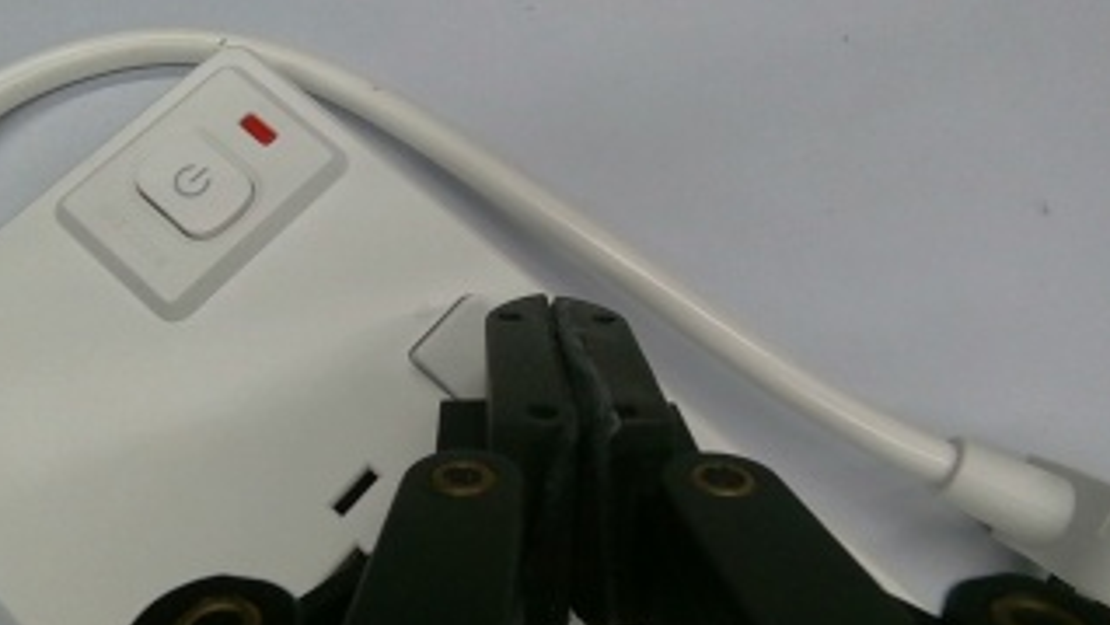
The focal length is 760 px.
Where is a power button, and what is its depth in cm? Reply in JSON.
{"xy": [193, 183], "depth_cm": 11.7}
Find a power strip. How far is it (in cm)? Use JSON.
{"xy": [137, 406], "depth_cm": 10.9}
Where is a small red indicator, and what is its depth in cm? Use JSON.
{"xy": [256, 123], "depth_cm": 12.2}
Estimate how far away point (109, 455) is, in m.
0.11
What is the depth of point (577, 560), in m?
0.08
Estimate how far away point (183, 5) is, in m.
0.16
